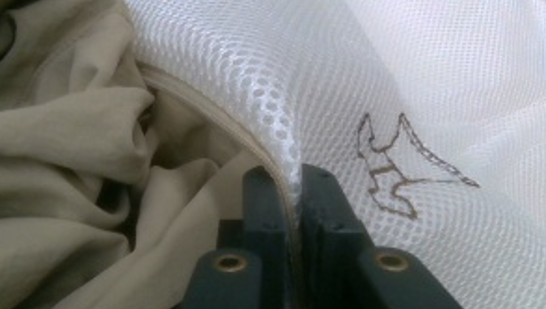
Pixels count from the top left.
Depth ordering question: point <222, 95> in front of point <254, 282> relative to the camera?
(a) No
(b) Yes

a

Depth ordering question: point <425, 291> in front of point <207, 38> relative to the camera?
(a) Yes
(b) No

a

Depth ordering question: point <390, 25> in front of point <241, 60> relative to the camera?
(a) Yes
(b) No

b

What's the as-the-crow-flies distance from point <230, 77> to point <222, 95>?

0.6 centimetres

Depth to point <230, 77>, please.
(a) 10.8 centimetres
(b) 5.3 centimetres
(c) 21.8 centimetres

a

